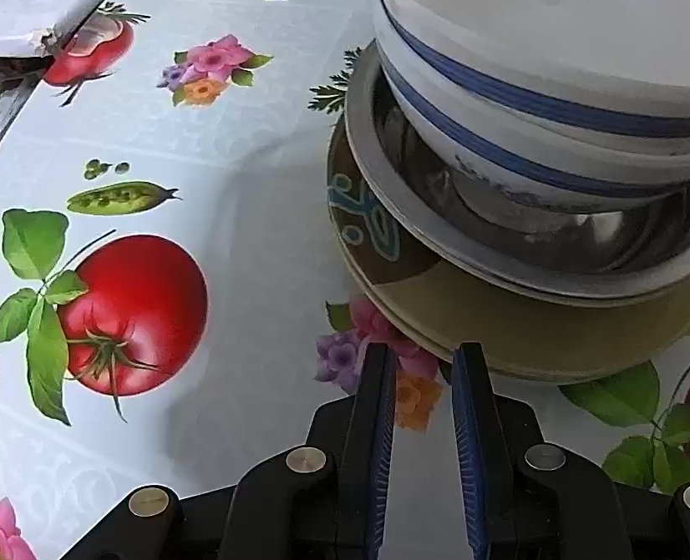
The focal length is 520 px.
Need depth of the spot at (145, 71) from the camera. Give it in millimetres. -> 251
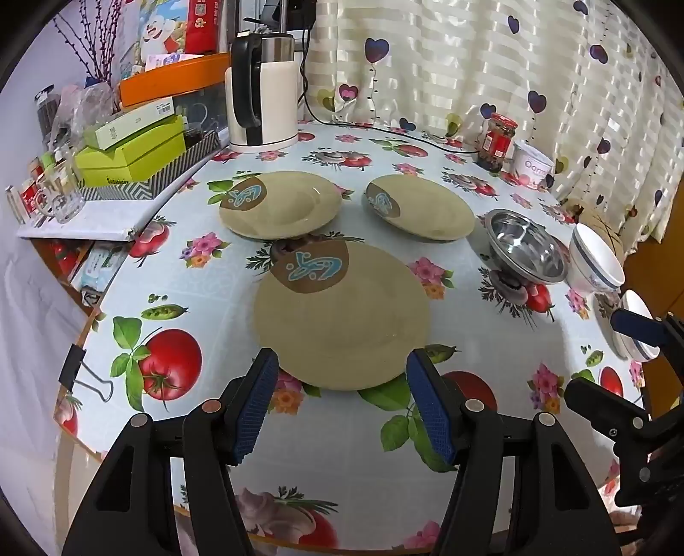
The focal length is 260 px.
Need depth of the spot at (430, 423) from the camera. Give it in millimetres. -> 83
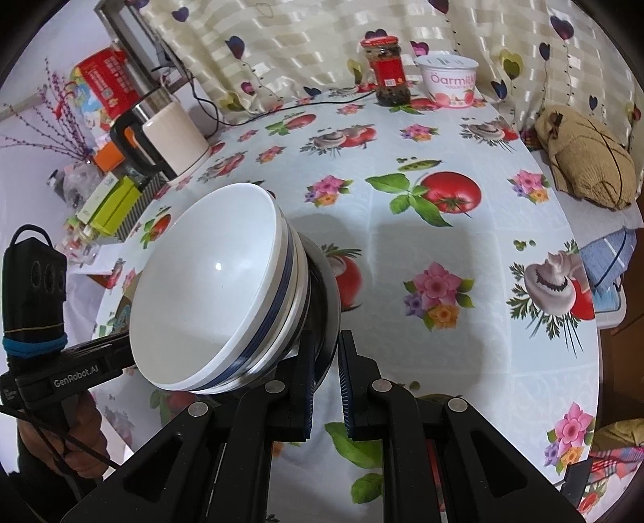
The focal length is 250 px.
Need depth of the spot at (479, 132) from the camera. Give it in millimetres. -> 260
